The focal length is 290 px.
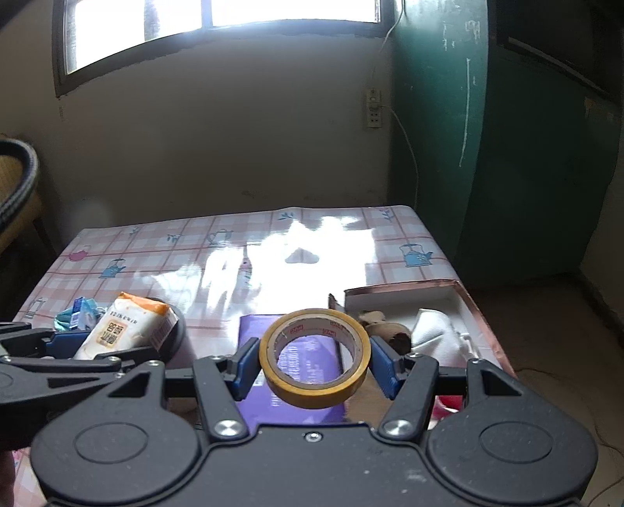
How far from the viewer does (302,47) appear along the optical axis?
843 millimetres

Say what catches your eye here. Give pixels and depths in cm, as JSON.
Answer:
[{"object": "tape roll", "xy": [315, 363], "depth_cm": 25.4}, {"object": "box", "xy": [464, 296], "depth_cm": 36.9}]

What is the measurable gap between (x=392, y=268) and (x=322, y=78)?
877 millimetres

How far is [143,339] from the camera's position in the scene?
0.521 feet

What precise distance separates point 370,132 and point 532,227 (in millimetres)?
733

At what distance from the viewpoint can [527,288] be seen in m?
0.997

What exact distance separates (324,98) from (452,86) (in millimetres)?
536

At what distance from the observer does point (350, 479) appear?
4.3cm

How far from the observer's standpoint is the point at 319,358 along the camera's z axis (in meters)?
0.257

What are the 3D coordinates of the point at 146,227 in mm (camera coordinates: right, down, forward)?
(-403, -113, 609)

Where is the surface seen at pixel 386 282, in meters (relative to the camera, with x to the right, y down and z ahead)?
(0.113, 0.012, 0.442)

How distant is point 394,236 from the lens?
1.755 ft

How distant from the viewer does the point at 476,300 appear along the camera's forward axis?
975 millimetres

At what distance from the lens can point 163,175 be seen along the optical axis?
1.057 meters

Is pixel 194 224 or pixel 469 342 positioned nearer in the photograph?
pixel 469 342

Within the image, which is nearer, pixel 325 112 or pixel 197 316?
pixel 197 316

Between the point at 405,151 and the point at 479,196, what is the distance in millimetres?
441

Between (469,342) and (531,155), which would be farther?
(531,155)
